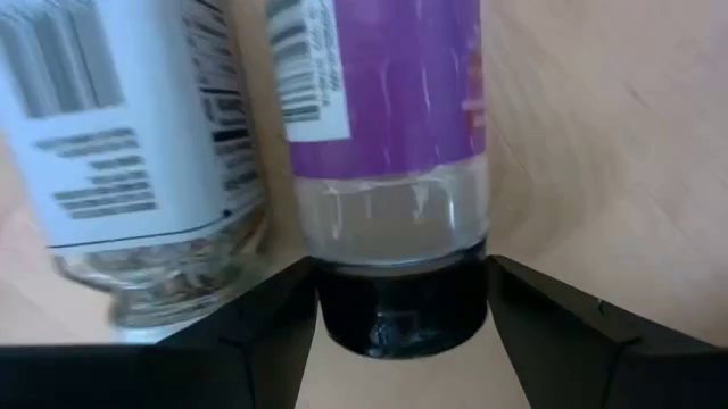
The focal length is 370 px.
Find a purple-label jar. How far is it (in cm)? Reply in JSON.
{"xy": [391, 135], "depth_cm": 7.0}
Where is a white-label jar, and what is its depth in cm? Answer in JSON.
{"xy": [125, 148], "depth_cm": 7.2}
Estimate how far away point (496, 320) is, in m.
0.098
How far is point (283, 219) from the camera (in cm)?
12.1
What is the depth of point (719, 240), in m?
0.108
